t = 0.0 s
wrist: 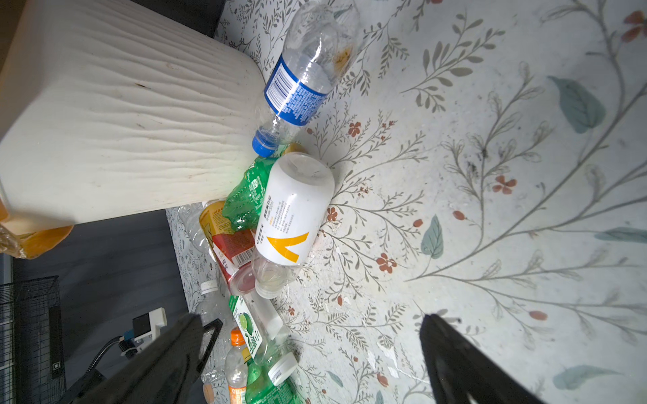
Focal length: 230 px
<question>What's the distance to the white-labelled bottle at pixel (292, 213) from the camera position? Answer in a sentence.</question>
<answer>The range from the camera to the white-labelled bottle at pixel (292, 213) is 21.2 cm.</answer>
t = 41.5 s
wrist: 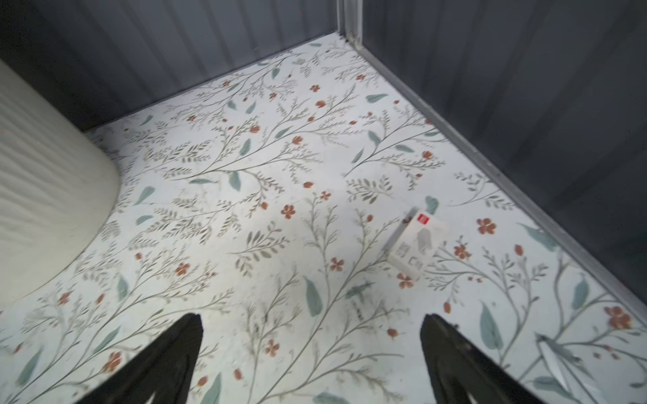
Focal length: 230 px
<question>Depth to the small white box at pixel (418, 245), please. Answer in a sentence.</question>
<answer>From where the picture was taken, the small white box at pixel (418, 245) is about 20.3 cm away.</answer>
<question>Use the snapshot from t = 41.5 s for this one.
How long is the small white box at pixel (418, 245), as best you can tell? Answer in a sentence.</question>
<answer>The overall length of the small white box at pixel (418, 245) works out to 5.7 cm.</answer>
